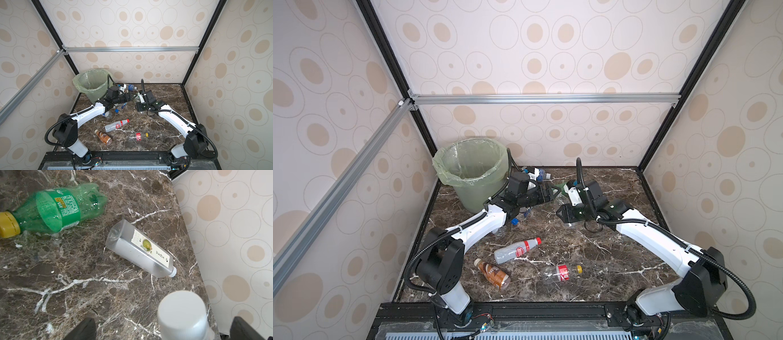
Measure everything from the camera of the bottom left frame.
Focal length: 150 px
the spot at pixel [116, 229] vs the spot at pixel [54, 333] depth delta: 69 millimetres
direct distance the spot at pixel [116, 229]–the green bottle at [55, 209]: 118 millimetres
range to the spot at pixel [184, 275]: 522 millimetres
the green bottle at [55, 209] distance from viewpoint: 238 millimetres
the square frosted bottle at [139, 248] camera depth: 330 millimetres
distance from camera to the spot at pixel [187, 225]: 691 millimetres
